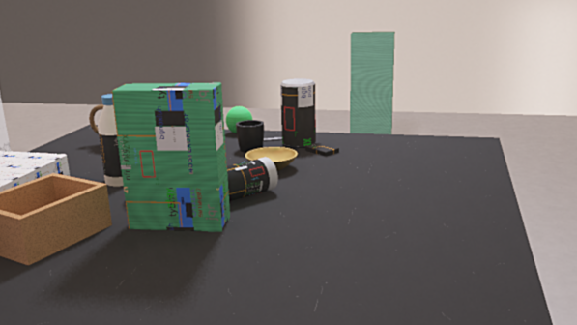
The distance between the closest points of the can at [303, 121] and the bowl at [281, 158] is 82 millimetres.
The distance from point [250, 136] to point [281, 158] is 94 millimetres.
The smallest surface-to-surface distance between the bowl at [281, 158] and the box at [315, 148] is 72 millimetres.
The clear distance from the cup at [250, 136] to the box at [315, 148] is 80 millimetres.
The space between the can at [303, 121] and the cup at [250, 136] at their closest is 37 millimetres.
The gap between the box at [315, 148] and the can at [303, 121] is 10 millimetres.
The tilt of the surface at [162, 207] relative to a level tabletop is 90°.
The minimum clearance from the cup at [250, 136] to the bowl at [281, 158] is 60 millimetres.
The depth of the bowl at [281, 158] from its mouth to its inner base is 20 millimetres.
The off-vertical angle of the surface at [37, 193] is 0°.
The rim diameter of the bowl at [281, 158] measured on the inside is 83 millimetres.
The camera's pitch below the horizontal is 17°.
